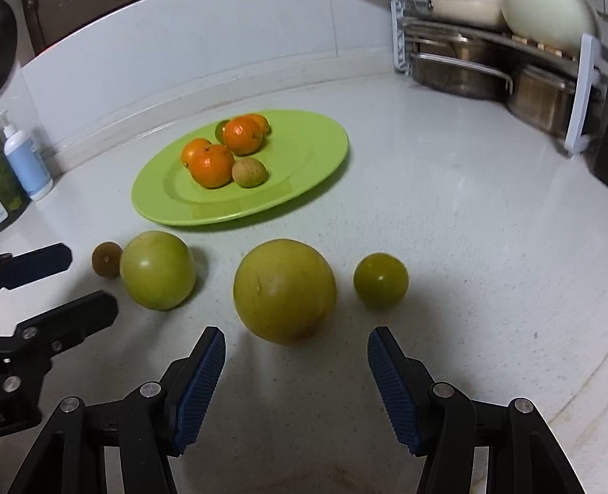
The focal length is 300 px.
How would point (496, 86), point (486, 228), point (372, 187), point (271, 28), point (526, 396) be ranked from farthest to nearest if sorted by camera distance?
point (271, 28) > point (496, 86) > point (372, 187) > point (486, 228) > point (526, 396)

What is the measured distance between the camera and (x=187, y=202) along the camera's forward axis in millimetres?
243

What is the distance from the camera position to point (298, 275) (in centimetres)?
12.3

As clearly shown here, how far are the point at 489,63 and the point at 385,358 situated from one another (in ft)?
1.643

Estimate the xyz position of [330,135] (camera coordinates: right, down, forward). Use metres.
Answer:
(0.027, -0.111, 0.277)

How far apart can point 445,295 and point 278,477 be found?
13.0 cm

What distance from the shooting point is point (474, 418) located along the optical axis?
2.29 inches

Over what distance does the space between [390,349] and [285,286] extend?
0.050 meters

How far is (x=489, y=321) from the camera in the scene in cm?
13.8

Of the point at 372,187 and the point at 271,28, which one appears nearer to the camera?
the point at 372,187

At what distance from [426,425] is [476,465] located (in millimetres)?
72

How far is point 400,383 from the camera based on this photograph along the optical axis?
78 millimetres

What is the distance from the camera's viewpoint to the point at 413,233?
193 millimetres

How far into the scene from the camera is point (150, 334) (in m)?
0.160

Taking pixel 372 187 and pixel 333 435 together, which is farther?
pixel 372 187

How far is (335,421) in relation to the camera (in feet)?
0.382

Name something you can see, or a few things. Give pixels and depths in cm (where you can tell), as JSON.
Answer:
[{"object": "yellow-green fruit", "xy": [285, 291], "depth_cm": 12.0}, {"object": "pot rack", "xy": [586, 92]}, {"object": "green plate", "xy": [316, 147], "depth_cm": 27.2}, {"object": "green apple", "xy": [157, 269], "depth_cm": 15.0}, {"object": "small brown fruit", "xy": [106, 260], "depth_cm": 18.7}, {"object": "small green tomato", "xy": [381, 281], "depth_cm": 14.3}]

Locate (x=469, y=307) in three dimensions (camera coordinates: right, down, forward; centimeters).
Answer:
(9.5, 3.4, 14.7)
